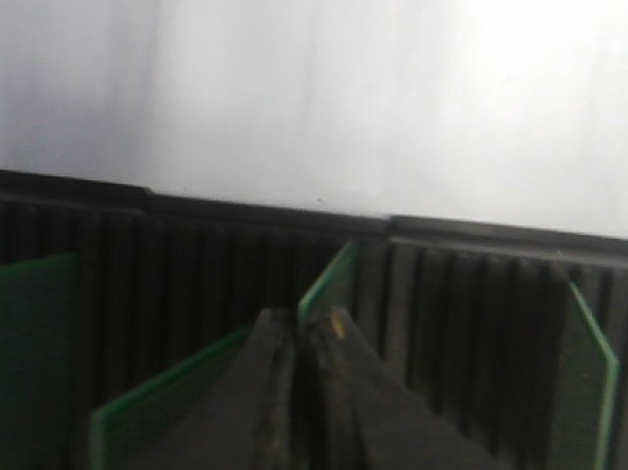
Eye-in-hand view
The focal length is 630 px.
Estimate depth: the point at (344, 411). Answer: approximately 8.4cm
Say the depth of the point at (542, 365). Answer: approximately 19.3cm
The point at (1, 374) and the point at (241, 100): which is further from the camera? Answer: the point at (241, 100)
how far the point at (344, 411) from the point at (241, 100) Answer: approximately 16.0cm
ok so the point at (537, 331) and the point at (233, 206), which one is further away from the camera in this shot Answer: the point at (233, 206)
